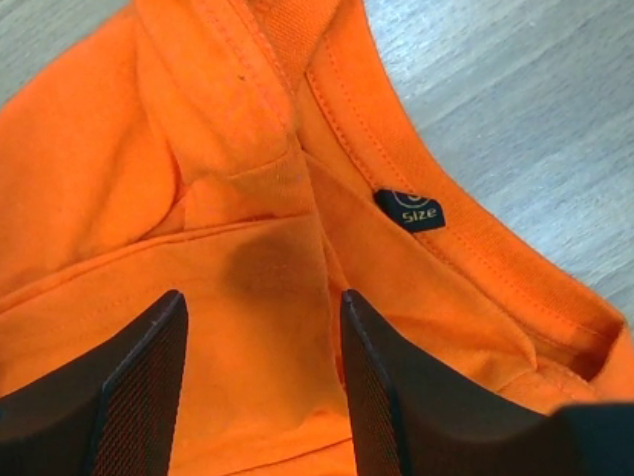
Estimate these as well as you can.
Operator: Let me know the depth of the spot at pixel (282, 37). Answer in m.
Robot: 0.165 meters
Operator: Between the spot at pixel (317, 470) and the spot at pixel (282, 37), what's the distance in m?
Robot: 0.142 meters
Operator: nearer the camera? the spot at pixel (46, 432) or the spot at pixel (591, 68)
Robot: The spot at pixel (46, 432)
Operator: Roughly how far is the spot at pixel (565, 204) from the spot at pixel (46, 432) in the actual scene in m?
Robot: 0.173 meters
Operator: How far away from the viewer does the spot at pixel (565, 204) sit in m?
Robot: 0.196 meters
